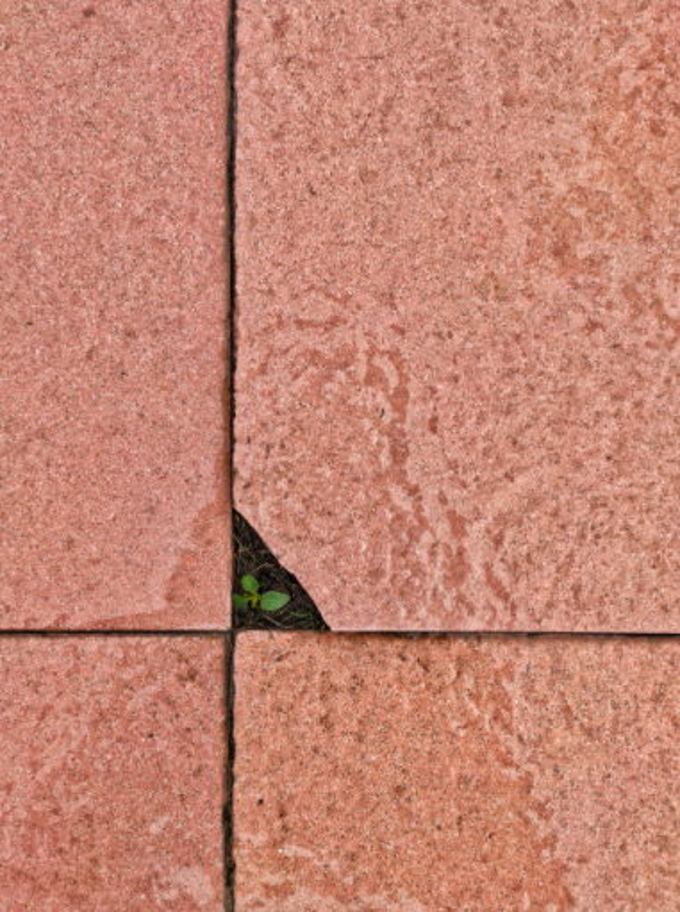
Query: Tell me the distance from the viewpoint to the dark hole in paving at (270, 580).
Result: 22.7 inches
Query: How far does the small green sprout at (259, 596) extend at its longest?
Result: 1.2 inches
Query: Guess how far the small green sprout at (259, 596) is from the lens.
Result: 22.6 inches
